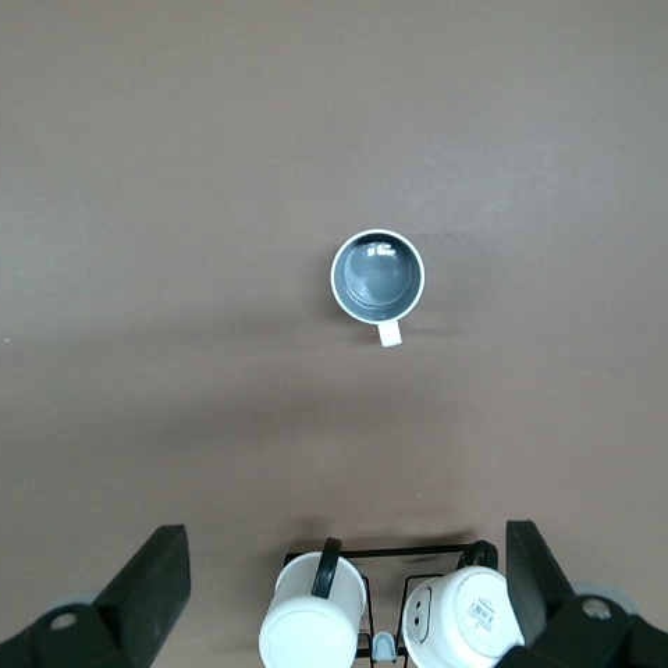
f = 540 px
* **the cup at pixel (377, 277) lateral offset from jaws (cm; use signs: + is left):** -0.9
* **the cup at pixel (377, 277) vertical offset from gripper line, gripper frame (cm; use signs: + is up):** 7.4
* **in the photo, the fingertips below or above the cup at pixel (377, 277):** below
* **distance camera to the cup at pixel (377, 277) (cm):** 56.1
